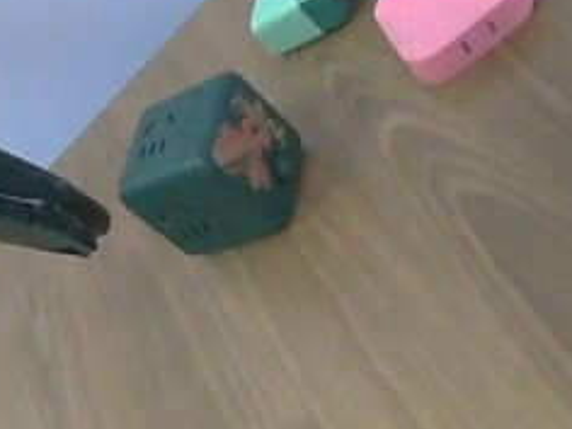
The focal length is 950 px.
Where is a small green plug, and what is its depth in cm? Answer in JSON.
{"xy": [301, 1], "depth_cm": 45.8}
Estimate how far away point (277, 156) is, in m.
0.419
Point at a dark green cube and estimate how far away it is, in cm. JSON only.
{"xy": [209, 168], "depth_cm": 39.1}
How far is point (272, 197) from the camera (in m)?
0.414
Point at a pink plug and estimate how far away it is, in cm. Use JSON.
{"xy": [452, 3], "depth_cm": 39.2}
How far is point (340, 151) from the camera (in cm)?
42.1
